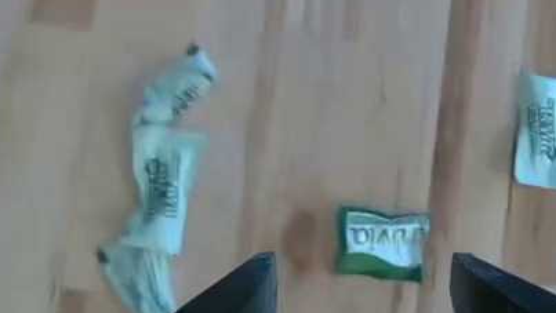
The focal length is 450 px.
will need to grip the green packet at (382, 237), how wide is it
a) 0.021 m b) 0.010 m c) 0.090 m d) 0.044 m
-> d)
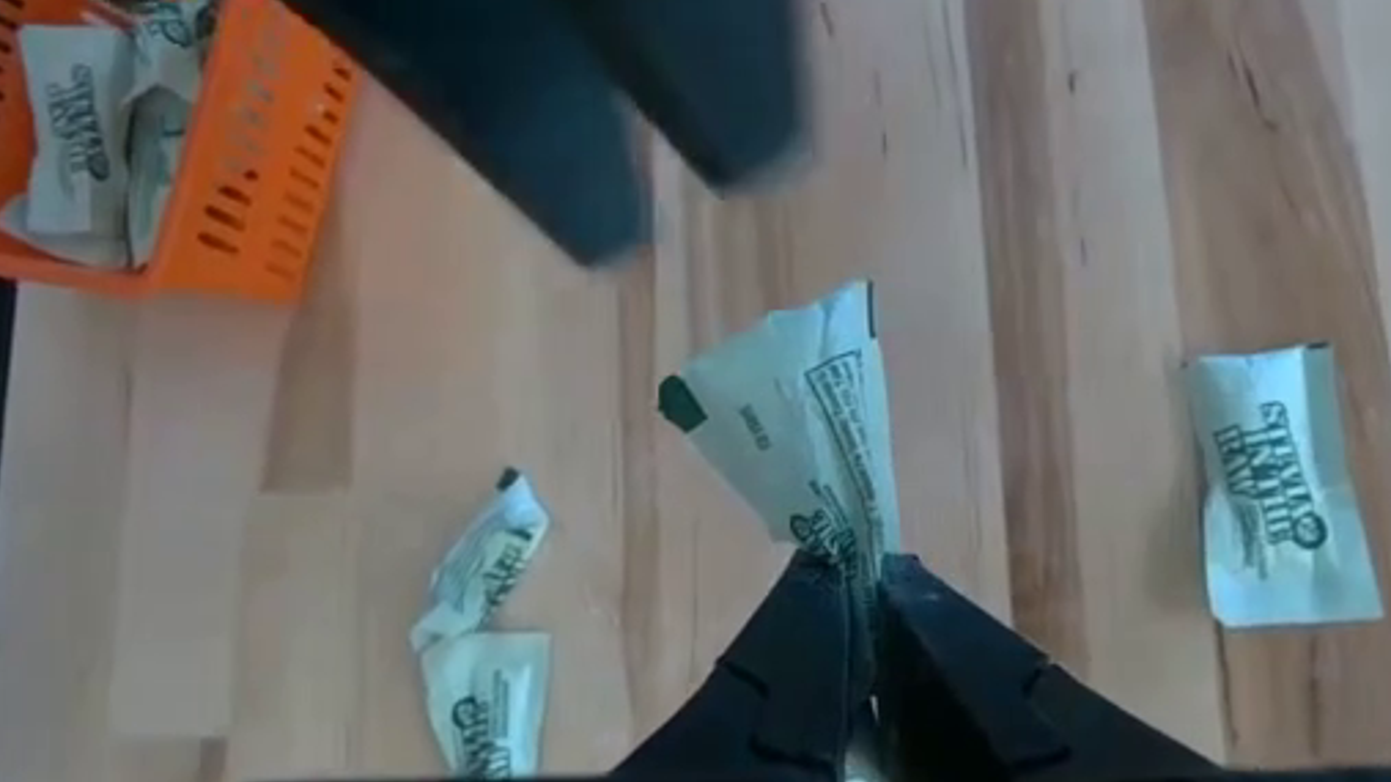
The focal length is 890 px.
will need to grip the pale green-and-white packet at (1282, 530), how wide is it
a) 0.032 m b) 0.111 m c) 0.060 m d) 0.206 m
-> a)
